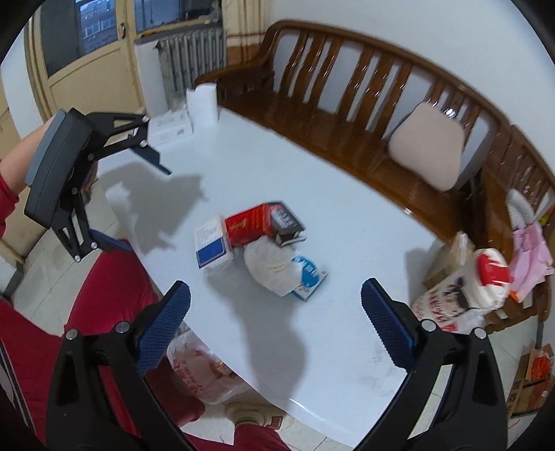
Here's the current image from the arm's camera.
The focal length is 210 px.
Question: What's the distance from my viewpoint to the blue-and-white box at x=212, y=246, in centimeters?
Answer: 33.6 centimeters

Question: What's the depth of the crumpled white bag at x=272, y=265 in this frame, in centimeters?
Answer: 31.7 centimeters

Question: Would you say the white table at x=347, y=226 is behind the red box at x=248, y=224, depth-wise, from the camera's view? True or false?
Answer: True

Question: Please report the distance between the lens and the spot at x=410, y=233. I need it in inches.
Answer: 16.6 inches

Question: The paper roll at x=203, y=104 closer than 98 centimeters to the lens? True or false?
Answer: True

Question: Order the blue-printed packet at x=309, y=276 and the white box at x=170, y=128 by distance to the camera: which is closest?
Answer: The blue-printed packet

